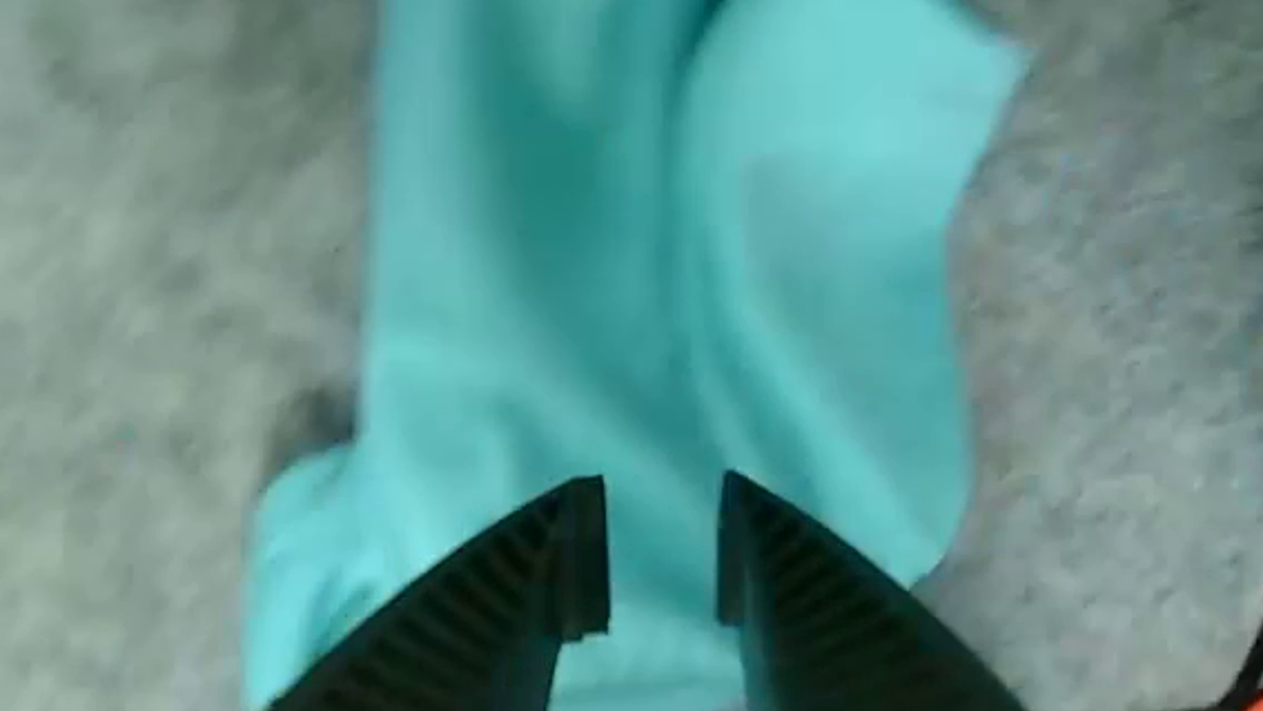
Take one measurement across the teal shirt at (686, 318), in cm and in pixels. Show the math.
Physical size ≈ 12.1 cm
Opposite edges: (367, 278), (953, 352)
Size in pixels = sqrt((953 - 367)^2 + (352 - 278)^2) = 591 px
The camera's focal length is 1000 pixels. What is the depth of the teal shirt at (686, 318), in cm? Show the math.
Depth = focal length * physical size / size in pixels = 1000 * 12.1 / 591 = 20.5 cm
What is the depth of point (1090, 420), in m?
0.21
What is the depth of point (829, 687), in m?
0.09
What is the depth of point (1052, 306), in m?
0.20
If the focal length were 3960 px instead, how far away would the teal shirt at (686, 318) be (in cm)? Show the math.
Depth = focal length * physical size / size in pixels = 3960 * 12.1 / 591 = 81.1 cm
